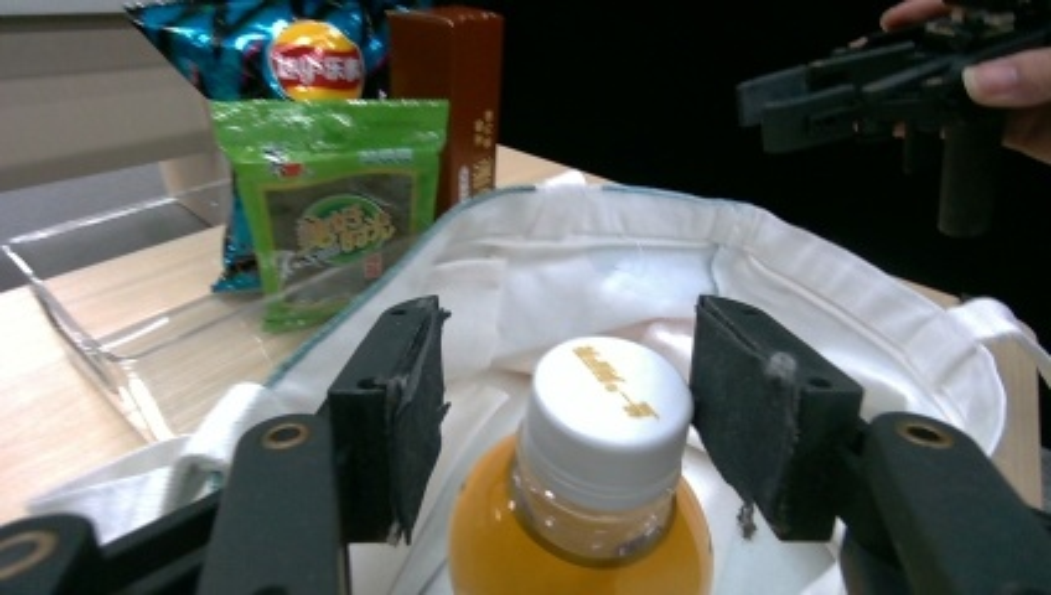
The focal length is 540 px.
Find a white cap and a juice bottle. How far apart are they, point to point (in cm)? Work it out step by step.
White cap: pixel (611, 402), depth ≈ 8.2 cm
Juice bottle: pixel (578, 514), depth ≈ 8.4 cm
Difference across the image ≈ 1.9 cm
Depth difference = 8.4 - 8.2 = 0.2 cm
Straight-line distance = √(difference across the image² + depth difference²) = √(1.9² + 0.2²) = 1.9 cm
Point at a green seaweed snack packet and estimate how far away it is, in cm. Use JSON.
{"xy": [333, 159], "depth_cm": 28.2}
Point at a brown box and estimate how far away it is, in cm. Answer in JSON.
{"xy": [447, 38], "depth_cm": 29.8}
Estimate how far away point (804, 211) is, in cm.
110.0
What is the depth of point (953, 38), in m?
0.255
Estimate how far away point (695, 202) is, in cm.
28.6
